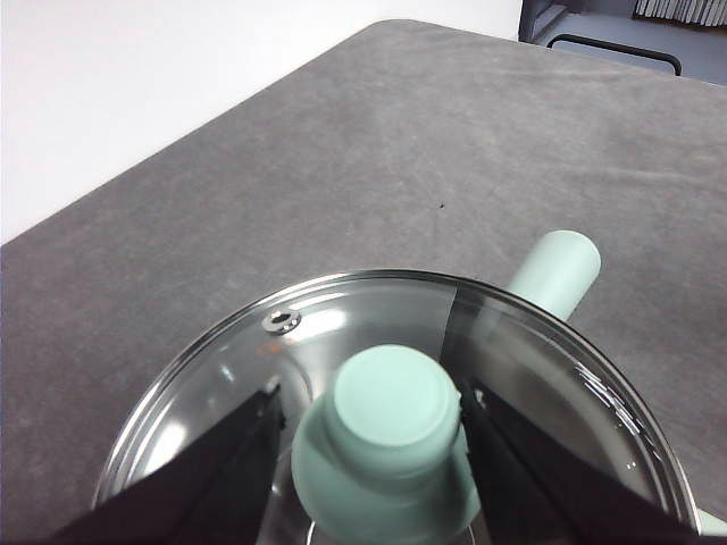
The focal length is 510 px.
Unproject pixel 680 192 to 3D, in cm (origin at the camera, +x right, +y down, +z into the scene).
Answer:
(27.5, -7.2, 46.1)

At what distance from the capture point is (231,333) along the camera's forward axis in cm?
18.3

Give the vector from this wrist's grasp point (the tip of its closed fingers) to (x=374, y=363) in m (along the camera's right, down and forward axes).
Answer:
(0.000, -0.009, -0.005)

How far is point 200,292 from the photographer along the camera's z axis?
1.269 feet

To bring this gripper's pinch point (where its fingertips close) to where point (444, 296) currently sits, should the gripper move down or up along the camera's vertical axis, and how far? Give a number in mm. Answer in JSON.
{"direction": "up", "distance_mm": 21}

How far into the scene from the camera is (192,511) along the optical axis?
7.6 cm

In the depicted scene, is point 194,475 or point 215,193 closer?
point 194,475

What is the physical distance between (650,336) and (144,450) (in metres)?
0.324

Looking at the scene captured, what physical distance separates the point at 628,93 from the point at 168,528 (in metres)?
0.657

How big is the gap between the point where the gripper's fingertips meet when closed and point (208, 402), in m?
0.076

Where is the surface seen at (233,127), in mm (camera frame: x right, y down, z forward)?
(-148, -155, 551)

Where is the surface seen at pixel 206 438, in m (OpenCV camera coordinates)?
(-0.030, 0.030, 0.093)

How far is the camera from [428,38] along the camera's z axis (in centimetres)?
71.1

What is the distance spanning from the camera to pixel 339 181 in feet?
1.582

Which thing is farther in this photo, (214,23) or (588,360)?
(214,23)

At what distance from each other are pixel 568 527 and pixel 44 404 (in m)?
0.346

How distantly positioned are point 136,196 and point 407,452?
43.9 centimetres

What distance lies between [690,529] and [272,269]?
358mm

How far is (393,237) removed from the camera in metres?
0.426

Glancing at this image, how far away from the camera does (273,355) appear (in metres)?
0.189

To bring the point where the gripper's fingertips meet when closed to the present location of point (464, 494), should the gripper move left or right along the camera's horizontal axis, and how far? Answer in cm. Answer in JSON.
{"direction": "right", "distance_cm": 2.0}

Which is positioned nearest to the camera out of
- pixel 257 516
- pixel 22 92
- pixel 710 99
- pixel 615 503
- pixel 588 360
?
pixel 615 503

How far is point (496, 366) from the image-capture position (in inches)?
7.38

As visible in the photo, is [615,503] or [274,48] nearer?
[615,503]

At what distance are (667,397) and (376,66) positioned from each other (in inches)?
19.92

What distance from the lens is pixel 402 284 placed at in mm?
200

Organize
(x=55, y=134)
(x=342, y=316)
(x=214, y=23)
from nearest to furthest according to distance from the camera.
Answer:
(x=342, y=316), (x=55, y=134), (x=214, y=23)
